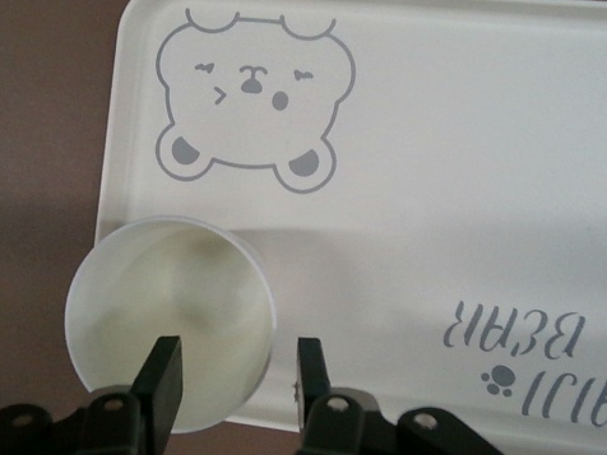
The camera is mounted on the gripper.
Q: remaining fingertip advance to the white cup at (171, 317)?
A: 8.0 cm more.
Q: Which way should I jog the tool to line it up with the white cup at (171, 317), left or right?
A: That's left.
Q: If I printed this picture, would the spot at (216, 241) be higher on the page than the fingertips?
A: Yes.
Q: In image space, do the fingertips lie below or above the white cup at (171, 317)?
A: The fingertips appear below the white cup at (171, 317) in the picture.
